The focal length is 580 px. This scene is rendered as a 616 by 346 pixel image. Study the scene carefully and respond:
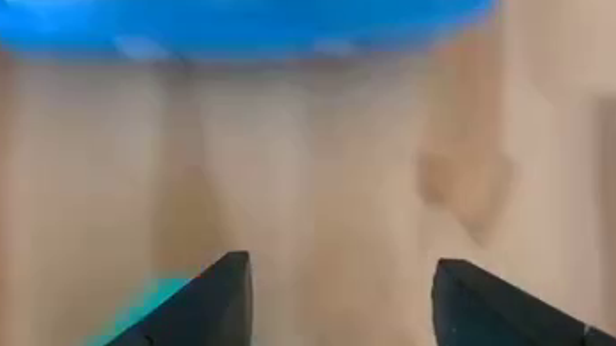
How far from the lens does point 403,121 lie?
216 mm

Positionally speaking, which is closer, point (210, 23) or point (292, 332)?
point (210, 23)

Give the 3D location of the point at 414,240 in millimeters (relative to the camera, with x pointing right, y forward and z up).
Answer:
(40, 216, -25)

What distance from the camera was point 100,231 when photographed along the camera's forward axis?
7.27 inches

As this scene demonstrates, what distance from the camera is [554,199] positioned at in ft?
0.771

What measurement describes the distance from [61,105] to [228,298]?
0.126m

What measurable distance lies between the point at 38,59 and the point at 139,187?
5.1 centimetres

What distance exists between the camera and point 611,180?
24.4 centimetres

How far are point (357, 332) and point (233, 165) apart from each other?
76 millimetres

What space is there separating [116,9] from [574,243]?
0.642 feet

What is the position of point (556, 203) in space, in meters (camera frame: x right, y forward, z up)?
(0.101, 0.235, -0.012)

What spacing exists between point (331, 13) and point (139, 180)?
3.22 inches

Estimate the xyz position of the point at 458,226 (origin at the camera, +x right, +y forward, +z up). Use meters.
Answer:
(0.058, 0.222, -0.021)

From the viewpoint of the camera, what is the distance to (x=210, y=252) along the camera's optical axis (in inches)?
7.67

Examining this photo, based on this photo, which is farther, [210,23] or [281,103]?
[281,103]

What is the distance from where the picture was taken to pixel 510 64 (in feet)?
0.752

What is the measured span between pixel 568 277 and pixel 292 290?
0.117m

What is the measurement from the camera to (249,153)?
0.199 metres

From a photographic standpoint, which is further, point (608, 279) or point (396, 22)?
point (608, 279)

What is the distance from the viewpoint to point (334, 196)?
20.8 centimetres

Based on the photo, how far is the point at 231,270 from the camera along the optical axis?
0.317 feet
